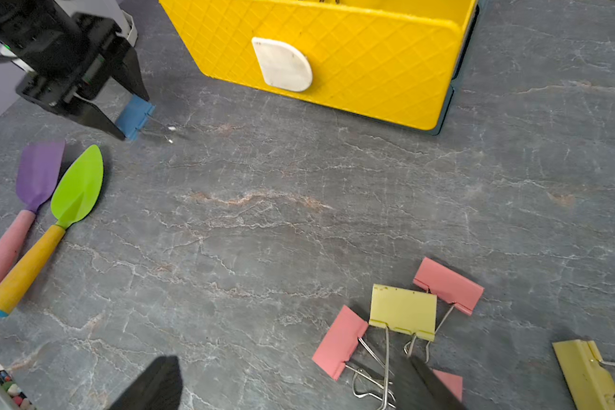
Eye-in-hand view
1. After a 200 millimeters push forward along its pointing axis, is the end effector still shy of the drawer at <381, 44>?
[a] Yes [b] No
[b] No
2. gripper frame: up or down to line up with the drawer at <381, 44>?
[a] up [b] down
[a] up
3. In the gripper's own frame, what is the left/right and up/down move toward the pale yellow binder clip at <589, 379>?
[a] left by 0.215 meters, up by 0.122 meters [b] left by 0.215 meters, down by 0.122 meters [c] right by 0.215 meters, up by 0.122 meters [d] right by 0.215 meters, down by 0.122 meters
[d] right by 0.215 meters, down by 0.122 meters
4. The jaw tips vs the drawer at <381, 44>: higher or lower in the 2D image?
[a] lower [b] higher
[a] lower
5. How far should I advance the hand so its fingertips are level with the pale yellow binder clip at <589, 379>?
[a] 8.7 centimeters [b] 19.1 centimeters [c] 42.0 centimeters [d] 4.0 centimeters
[a] 8.7 centimeters
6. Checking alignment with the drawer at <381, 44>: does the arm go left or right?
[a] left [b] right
[b] right
